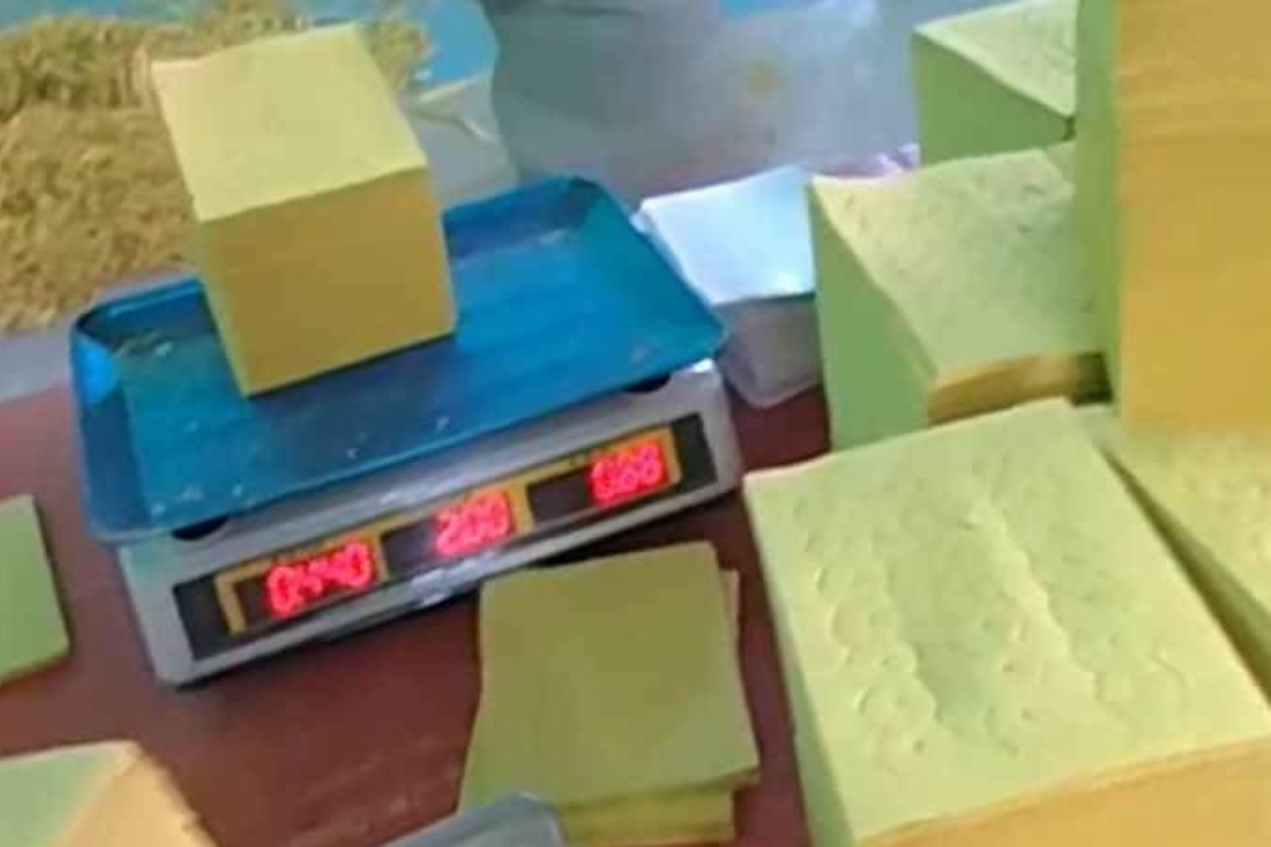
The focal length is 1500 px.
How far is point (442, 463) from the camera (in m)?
0.80
